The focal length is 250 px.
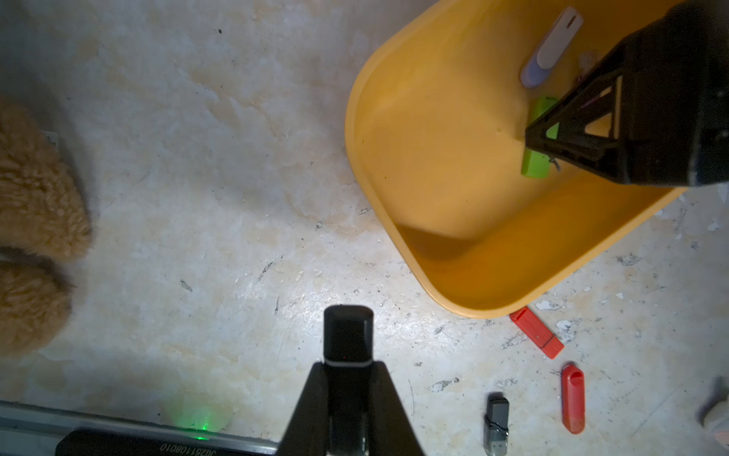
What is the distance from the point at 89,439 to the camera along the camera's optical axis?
20.8 centimetres

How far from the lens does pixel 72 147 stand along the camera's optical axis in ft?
0.610

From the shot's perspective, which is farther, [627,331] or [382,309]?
[627,331]

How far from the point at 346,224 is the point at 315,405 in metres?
0.152

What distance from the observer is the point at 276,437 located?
0.228m

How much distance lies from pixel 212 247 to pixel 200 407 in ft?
0.433

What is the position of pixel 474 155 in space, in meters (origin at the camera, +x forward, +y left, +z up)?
(0.206, -0.097, 0.056)

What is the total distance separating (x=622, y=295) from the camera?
23.6 cm

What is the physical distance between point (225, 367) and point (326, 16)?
27.3 cm

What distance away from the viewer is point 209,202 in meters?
0.198

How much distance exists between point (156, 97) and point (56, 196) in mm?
87

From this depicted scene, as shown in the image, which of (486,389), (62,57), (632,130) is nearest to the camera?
(632,130)

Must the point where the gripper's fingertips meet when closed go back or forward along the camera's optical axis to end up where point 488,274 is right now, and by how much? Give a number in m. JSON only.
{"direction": "forward", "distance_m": 0.091}

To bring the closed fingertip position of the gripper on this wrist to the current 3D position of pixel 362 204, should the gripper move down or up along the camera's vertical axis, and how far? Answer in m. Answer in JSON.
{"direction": "up", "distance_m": 0.069}

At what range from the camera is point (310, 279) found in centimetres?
21.2

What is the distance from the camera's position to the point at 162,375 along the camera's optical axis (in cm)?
21.3

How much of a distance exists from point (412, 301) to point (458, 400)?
0.102 metres

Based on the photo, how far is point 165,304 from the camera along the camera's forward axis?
0.205 meters

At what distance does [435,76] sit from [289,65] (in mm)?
111

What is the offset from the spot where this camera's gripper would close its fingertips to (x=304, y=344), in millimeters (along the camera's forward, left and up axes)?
(123, 43, -42)

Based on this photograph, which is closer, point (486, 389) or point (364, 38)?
point (364, 38)

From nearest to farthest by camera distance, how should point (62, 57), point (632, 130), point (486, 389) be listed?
point (632, 130) < point (62, 57) < point (486, 389)

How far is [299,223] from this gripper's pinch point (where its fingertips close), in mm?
131

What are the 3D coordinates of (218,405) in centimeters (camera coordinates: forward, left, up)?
(22.0, 11.7, -14.3)

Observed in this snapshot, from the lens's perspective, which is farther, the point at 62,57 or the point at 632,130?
the point at 62,57

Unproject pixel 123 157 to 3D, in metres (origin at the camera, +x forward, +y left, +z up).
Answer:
(0.189, 0.172, 0.050)

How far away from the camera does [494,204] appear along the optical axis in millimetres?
212
